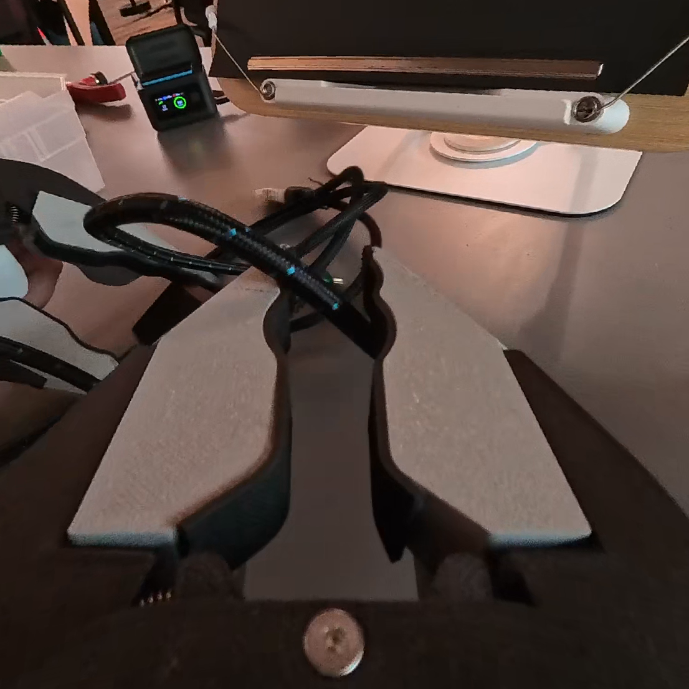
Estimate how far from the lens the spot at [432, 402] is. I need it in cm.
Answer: 8.5
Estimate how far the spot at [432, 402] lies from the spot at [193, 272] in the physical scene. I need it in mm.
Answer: 208
